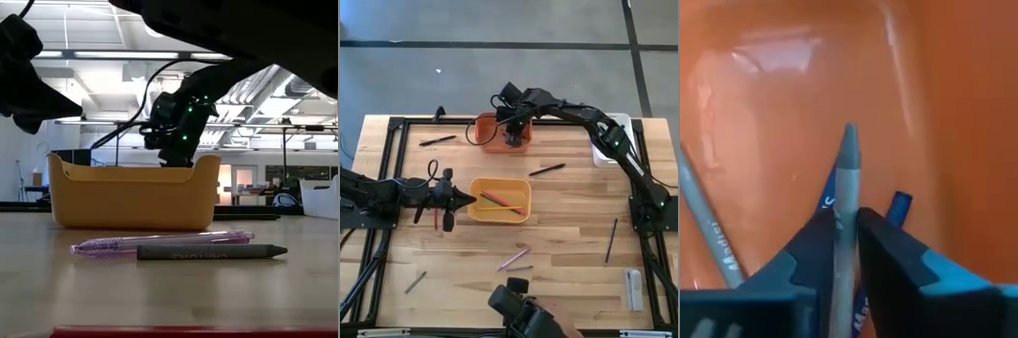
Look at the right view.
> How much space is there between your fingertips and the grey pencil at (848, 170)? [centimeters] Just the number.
1.7
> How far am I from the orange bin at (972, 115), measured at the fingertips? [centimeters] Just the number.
5.6
